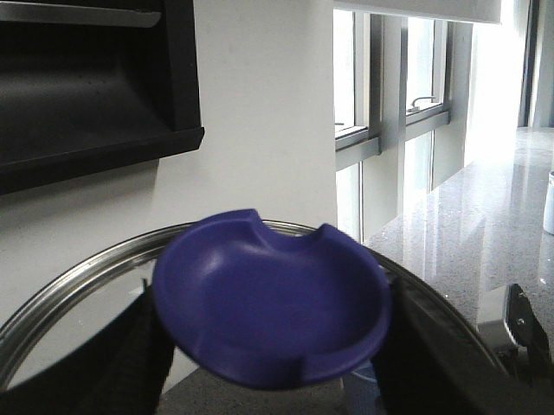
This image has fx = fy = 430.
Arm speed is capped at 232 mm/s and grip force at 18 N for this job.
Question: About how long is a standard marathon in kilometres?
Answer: About 42.2 kilometres

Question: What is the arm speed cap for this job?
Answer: The arm speed is capped at 232 mm/s.

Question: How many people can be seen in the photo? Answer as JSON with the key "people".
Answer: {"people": 0}

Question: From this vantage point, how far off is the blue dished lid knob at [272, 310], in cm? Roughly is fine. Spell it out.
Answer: Eleven centimetres.

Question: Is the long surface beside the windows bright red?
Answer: No, the surface beside the windows is grey and speckled.

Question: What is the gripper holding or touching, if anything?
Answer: It is holding the blue knob of a lid with a metal rim.

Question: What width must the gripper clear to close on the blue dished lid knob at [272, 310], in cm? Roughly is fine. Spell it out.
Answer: Six centimetres.

